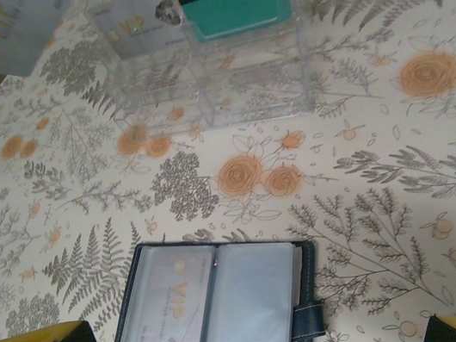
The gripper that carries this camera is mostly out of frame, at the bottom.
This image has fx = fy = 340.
Is the tool tip left of the pale silver VIP credit card near [175, 277]?
No.
How far ahead of the fingertips is the pale silver VIP credit card near [175, 277], measured along the gripper's pointing direction (inches)?
Approximately 5.7 inches.
